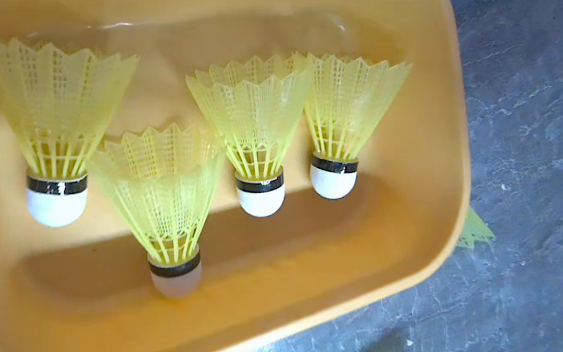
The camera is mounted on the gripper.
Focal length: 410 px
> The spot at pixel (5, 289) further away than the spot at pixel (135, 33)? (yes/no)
no
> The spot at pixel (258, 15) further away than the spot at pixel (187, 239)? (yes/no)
yes
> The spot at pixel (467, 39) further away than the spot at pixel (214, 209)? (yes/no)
yes
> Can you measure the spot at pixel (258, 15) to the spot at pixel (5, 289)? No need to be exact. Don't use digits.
nineteen centimetres
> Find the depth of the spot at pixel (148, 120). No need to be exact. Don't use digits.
twenty-one centimetres
